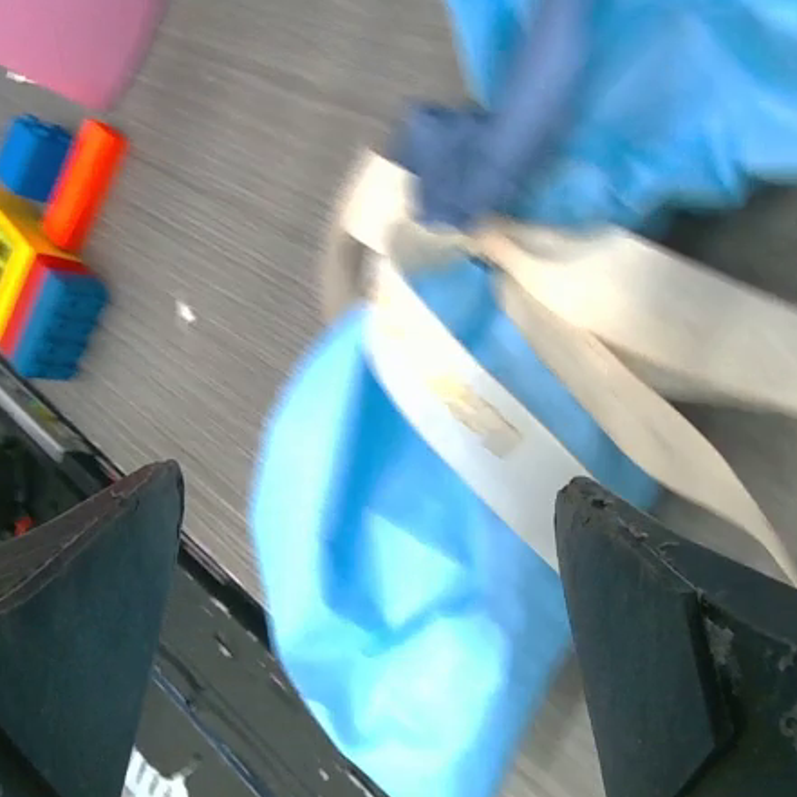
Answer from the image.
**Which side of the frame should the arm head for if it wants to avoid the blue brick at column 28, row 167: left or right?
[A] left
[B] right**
[B] right

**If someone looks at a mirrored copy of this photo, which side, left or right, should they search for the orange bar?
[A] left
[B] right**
[B] right

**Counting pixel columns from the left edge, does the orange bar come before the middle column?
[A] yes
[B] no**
[A] yes

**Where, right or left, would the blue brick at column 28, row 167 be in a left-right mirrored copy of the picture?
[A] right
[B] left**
[A] right

